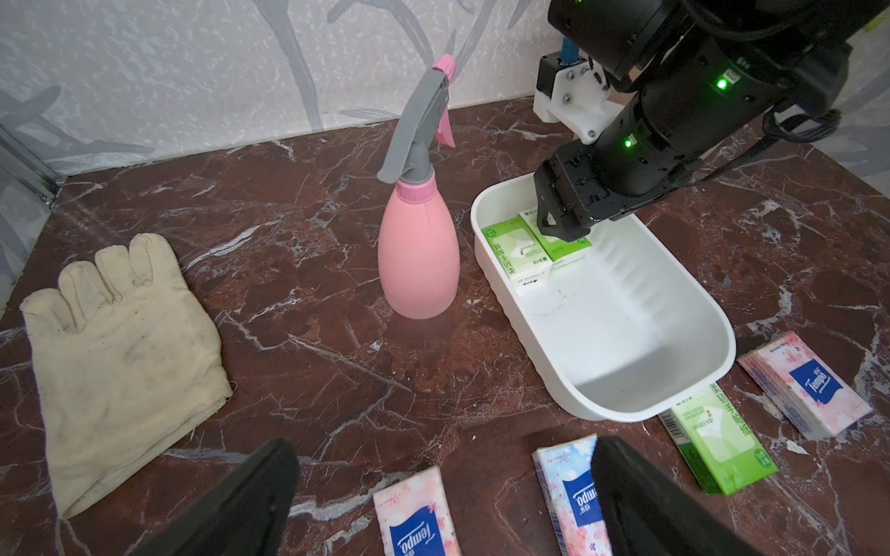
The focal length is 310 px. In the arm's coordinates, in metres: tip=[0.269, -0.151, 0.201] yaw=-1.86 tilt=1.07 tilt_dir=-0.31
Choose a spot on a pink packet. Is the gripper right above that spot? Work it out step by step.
Pink packet: at (409, 504)
Spot straight below the gripper: (437, 483)
Gap right in the picture ~ -0.020 m
Gap up in the picture ~ -0.012 m
Picture right, in the arm's axes = (cos(yaw), sin(yaw)) = (cos(-1.86), sin(-1.86)) = (-0.285, -0.958)
Picture up, in the arm's axes = (-sin(yaw), cos(yaw)) = (0.958, -0.285)
Move = gap right * picture right + gap up * picture up = -0.020 * (-0.285, -0.958) + (-0.012) * (0.958, -0.285) = (-0.006, 0.023) m
Goal = tip + move = (0.269, -0.151) + (-0.006, 0.023) = (0.263, -0.128) m
Distance to move = sqrt((-0.006)**2 + 0.023**2) = 0.024 m
Lined up (within 0.02 m)? 0.024 >= 0.02, so no
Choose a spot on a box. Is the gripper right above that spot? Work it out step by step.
Box: at (561, 462)
Spot straight below the gripper: (437, 483)
Gap right in the picture ~ 0.095 m
Gap up in the picture ~ 0.013 m
Picture right, in the arm's axes = (cos(yaw), sin(yaw)) = (cos(-1.86), sin(-1.86)) = (-0.285, -0.958)
Picture up, in the arm's axes = (-sin(yaw), cos(yaw)) = (0.958, -0.285)
Move = gap right * picture right + gap up * picture up = 0.095 * (-0.285, -0.958) + 0.013 * (0.958, -0.285) = (-0.015, -0.095) m
Goal = tip + move = (0.269, -0.151) + (-0.015, -0.095) = (0.254, -0.246) m
Distance to move = sqrt((-0.015)**2 + (-0.095)**2) = 0.096 m
Lined up (within 0.02 m)? 0.096 >= 0.02, so no
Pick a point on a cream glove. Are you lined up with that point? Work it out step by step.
Cream glove: at (122, 334)
Spot straight below the gripper: (437, 483)
Gap right in the picture ~ -0.315 m
Gap up in the picture ~ 0.120 m
Picture right, in the arm's axes = (cos(yaw), sin(yaw)) = (cos(-1.86), sin(-1.86)) = (-0.285, -0.958)
Picture up, in the arm's axes = (-sin(yaw), cos(yaw)) = (0.958, -0.285)
Move = gap right * picture right + gap up * picture up = -0.315 * (-0.285, -0.958) + 0.120 * (0.958, -0.285) = (0.205, 0.268) m
Goal = tip + move = (0.269, -0.151) + (0.205, 0.268) = (0.474, 0.117) m
Distance to move = sqrt(0.205**2 + 0.268**2) = 0.337 m
Lined up (within 0.02 m)? 0.337 >= 0.02, so no
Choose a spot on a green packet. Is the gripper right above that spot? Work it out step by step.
Green packet: at (724, 454)
Spot straight below the gripper: (437, 483)
Gap right in the picture ~ 0.225 m
Gap up in the picture ~ 0.016 m
Picture right, in the arm's axes = (cos(yaw), sin(yaw)) = (cos(-1.86), sin(-1.86)) = (-0.285, -0.958)
Picture up, in the arm's axes = (-sin(yaw), cos(yaw)) = (0.958, -0.285)
Move = gap right * picture right + gap up * picture up = 0.225 * (-0.285, -0.958) + 0.016 * (0.958, -0.285) = (-0.049, -0.220) m
Goal = tip + move = (0.269, -0.151) + (-0.049, -0.220) = (0.220, -0.371) m
Distance to move = sqrt((-0.049)**2 + (-0.220)**2) = 0.225 m
Lined up (within 0.02 m)? 0.225 >= 0.02, so no
